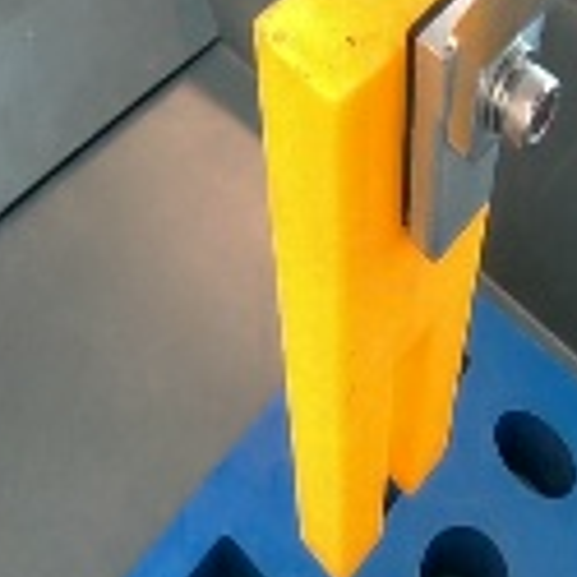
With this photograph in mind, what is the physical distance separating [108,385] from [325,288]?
337 mm

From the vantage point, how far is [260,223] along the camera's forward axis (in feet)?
1.674

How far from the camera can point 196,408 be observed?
44.5 cm

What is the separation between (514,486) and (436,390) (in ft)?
0.558

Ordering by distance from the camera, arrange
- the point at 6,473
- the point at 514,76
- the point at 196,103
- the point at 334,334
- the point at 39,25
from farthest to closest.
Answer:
the point at 196,103
the point at 39,25
the point at 6,473
the point at 334,334
the point at 514,76

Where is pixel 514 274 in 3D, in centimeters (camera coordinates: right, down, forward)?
(14.9, -0.7, 46.2)

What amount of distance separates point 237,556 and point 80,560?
10.0 cm

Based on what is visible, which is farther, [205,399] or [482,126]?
[205,399]

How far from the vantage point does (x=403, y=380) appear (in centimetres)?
19.7

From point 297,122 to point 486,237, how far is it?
0.372 metres

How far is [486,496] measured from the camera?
35.1cm

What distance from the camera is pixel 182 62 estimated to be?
1.932ft

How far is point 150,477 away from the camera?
425mm

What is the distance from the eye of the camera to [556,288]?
44.3 centimetres

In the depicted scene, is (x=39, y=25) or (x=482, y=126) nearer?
(x=482, y=126)

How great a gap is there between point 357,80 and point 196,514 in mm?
274

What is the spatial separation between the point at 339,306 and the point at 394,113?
0.115ft

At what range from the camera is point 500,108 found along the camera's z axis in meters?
0.112

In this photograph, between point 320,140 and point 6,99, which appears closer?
point 320,140

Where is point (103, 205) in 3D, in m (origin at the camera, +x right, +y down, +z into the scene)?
(-0.130, -0.044, 0.527)

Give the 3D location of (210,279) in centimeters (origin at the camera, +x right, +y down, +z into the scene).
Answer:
(-5.1, -0.4, 49.0)

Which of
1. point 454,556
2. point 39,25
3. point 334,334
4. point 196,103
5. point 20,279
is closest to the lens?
point 334,334

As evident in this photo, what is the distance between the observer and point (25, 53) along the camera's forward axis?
531mm
